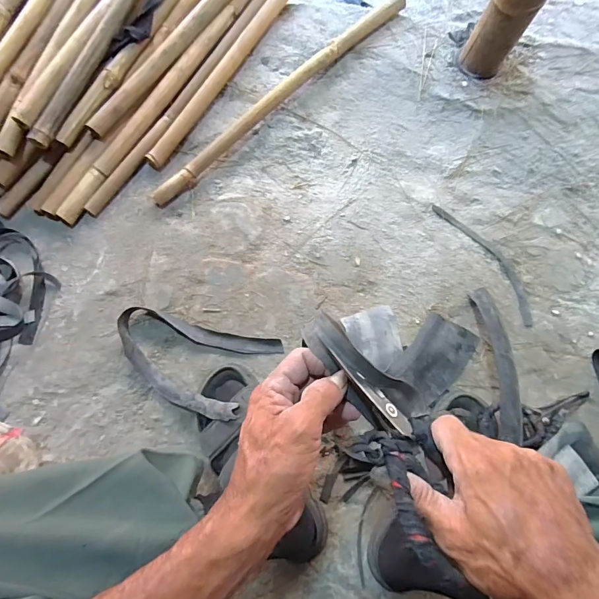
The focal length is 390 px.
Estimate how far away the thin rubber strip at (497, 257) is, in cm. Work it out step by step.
Endpoints: (433, 204), (532, 326)
Physical size ≈ 28.1 cm
Size in pixels = √((532 - 433)² + (326 - 204)²) = 157 px
Depth = focal length × physical size / size in pixels = 390 × 28.1 / 157 = 69.8 cm
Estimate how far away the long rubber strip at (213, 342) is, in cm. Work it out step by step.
Endpoints: (120, 314), (283, 352)
Physical size ≈ 26.4 cm
Size in pixels = √((283 - 120)² + (352 - 314)²) = 167 px
Depth = focal length × physical size / size in pixels = 390 × 26.4 / 167 = 61.7 cm
